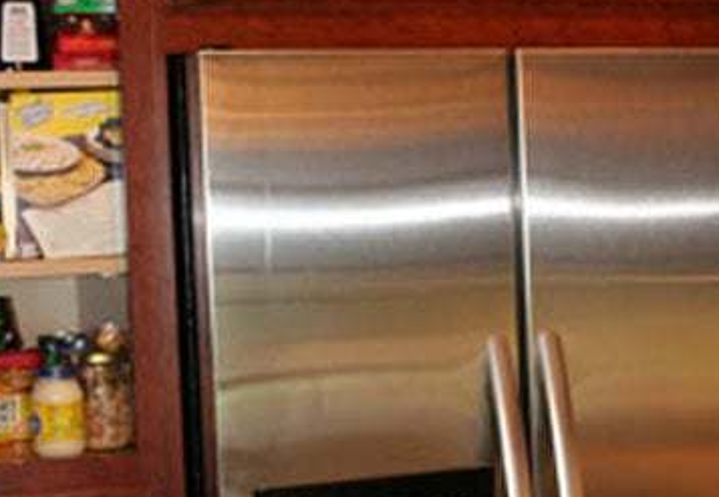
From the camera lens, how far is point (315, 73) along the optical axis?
1707 mm

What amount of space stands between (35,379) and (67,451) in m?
0.12

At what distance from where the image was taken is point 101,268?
1.81 m

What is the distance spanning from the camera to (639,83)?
184 centimetres

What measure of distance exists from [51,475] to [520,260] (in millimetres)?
670

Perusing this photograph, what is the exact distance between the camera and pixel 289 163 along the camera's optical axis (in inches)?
66.6

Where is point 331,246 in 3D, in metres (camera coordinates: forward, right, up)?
(1.71, -0.04, 0.00)

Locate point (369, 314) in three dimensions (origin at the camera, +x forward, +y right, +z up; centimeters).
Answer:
(173, 1, -8)

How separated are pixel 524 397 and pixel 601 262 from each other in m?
0.20

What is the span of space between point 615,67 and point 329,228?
1.45 ft

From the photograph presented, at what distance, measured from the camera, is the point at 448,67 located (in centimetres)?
176

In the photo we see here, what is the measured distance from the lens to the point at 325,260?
1.71 m

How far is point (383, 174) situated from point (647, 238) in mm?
375

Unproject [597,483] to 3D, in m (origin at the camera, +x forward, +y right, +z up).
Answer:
(1.83, 0.31, -0.31)

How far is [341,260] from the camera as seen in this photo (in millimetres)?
1713

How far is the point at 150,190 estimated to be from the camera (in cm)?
177

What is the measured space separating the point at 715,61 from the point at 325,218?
1.93 feet

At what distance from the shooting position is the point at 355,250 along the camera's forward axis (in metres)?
1.72
